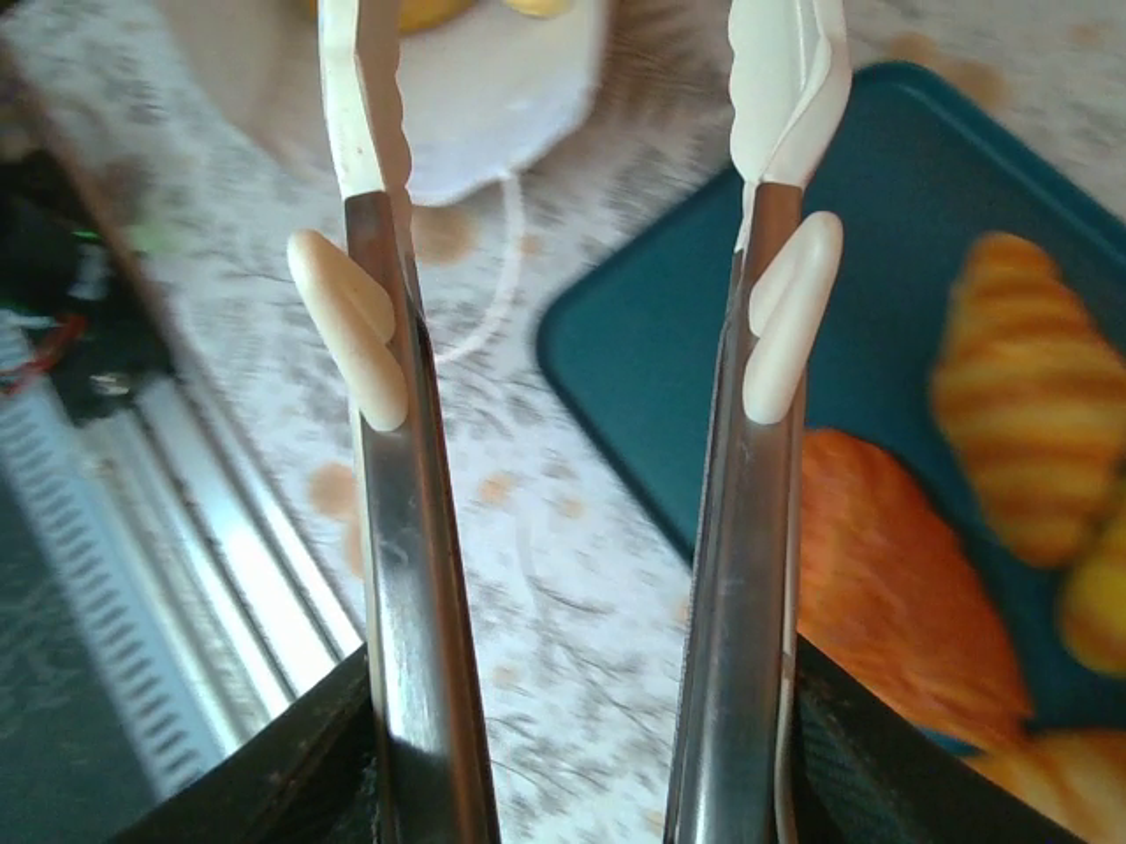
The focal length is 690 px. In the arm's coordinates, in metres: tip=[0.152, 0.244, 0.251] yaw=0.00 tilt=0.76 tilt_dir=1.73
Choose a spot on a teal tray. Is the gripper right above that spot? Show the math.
Teal tray: pixel (921, 174)
Where the gripper would land: (651, 632)
Error right in the picture ≈ 0.152 m
Error up in the picture ≈ 0.231 m
Picture right, in the arm's axes = (cos(yaw), sin(yaw)) = (cos(0.00), sin(0.00)) = (1.000, 0.000)
Picture up, in the arm's axes = (-sin(yaw), cos(yaw)) = (0.000, 1.000)
Move = error right × picture right + error up × picture up = 0.152 × (1.000, 0.000) + 0.231 × (0.000, 1.000) = (0.152, 0.231) m
Goal = tip + move = (0.152, 0.244) + (0.152, 0.231) = (0.304, 0.475) m
Length of the move = √(0.152² + 0.231²) = 0.277 m
Lined up (within 0.02 m)? 0.277 ≥ 0.02, so no
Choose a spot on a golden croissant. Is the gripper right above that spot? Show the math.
Golden croissant: pixel (1026, 385)
Where the gripper would land: (651, 632)
Error right in the picture ≈ 0.160 m
Error up in the picture ≈ 0.096 m
Picture right, in the arm's axes = (cos(yaw), sin(yaw)) = (cos(0.00), sin(0.00)) = (1.000, 0.000)
Picture up, in the arm's axes = (-sin(yaw), cos(yaw)) = (0.000, 1.000)
Move = error right × picture right + error up × picture up = 0.160 × (1.000, 0.000) + 0.096 × (0.000, 1.000) = (0.160, 0.096) m
Goal = tip + move = (0.152, 0.244) + (0.160, 0.096) = (0.312, 0.340) m
Length of the move = √(0.160² + 0.096²) = 0.187 m
Lined up (within 0.02 m)? 0.187 ≥ 0.02, so no
